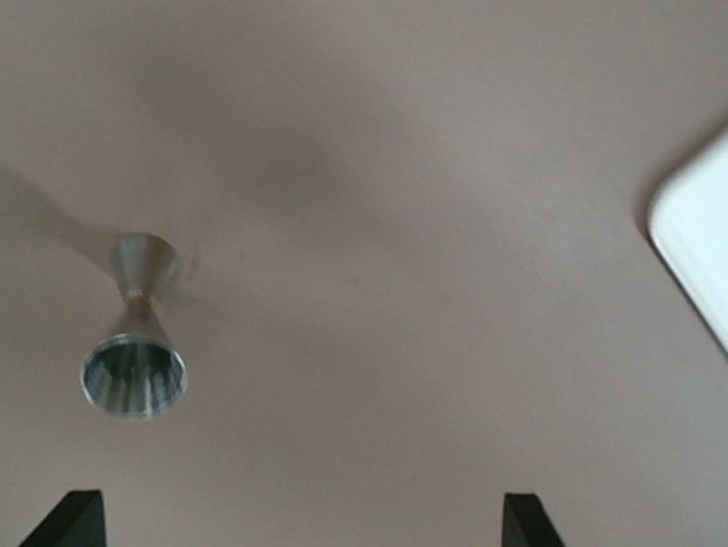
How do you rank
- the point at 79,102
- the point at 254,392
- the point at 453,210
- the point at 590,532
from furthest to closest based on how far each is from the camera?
the point at 590,532 > the point at 254,392 > the point at 453,210 > the point at 79,102

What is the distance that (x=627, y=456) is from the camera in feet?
1.991

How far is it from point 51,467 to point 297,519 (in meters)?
0.196

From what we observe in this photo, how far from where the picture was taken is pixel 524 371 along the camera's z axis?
52.7 centimetres

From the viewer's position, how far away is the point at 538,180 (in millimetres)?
446

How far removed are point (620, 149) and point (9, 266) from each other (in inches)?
15.37

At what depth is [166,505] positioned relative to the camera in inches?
20.11

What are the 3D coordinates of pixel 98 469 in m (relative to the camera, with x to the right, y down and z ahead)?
(-0.191, 0.141, 0.479)

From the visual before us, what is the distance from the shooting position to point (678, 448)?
0.617m

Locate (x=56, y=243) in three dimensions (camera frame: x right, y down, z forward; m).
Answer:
(-0.181, -0.017, 0.392)

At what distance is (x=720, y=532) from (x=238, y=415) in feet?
1.743

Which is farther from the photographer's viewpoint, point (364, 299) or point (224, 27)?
point (364, 299)

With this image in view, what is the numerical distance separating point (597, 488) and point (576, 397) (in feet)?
0.397

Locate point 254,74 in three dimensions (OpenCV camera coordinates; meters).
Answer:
(-0.061, -0.110, 0.372)

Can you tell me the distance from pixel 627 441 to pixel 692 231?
205 mm

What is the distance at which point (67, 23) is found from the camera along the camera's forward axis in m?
0.338

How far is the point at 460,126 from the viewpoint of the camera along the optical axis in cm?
41.6

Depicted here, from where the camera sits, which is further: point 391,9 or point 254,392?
point 254,392

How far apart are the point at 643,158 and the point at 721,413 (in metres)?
0.283

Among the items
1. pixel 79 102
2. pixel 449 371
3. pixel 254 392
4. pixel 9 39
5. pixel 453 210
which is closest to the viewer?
pixel 9 39

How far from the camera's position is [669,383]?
1.874 ft

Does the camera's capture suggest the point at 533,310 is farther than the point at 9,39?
Yes

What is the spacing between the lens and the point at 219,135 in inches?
15.11
